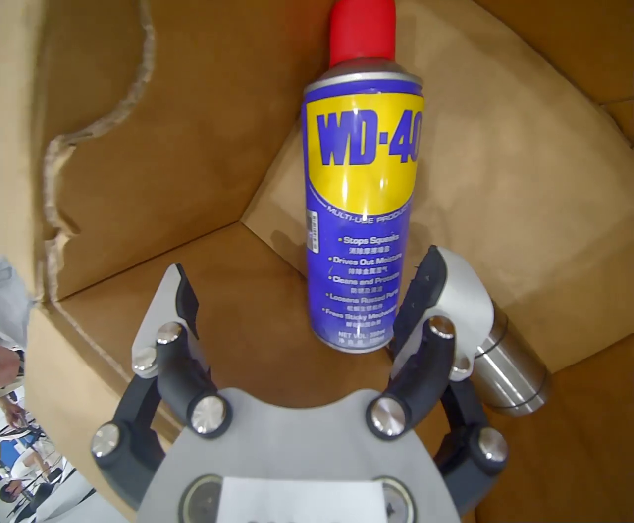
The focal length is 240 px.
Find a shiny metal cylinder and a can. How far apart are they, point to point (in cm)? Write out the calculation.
Shiny metal cylinder: at (509, 371), depth ≈ 13.2 cm
Can: at (364, 198), depth ≈ 11.6 cm
Offset across the image ≈ 13.7 cm
Depth offset = 13.2 − 11.6 = 1.6 cm
Total distance = √(offset across the image² + depth offset²) = √(13.7² + 1.6²) = 13.8 cm
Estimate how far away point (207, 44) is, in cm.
7.9
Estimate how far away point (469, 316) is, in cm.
7.6
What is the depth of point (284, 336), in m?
0.16
